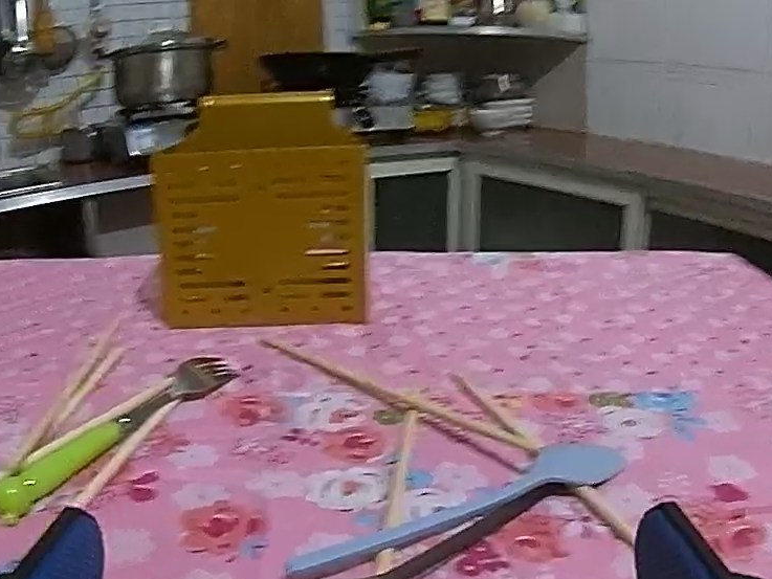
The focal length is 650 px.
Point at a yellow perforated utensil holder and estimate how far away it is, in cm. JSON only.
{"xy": [261, 200], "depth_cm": 44.1}
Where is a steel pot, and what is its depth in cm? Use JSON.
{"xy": [168, 68], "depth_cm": 130.5}
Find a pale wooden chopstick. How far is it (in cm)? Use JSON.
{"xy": [406, 437], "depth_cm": 31.8}
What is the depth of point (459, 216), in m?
1.620
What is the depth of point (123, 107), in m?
1.345
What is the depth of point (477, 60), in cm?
202.5
